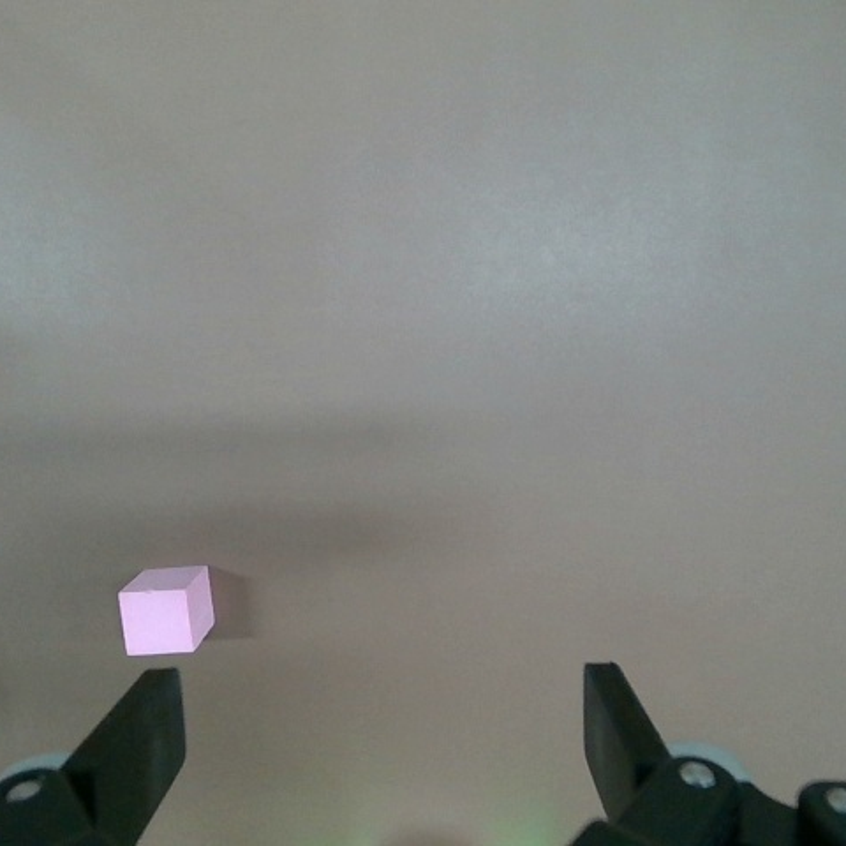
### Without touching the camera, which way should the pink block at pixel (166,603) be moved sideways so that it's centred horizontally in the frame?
right

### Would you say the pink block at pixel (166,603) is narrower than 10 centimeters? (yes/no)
yes

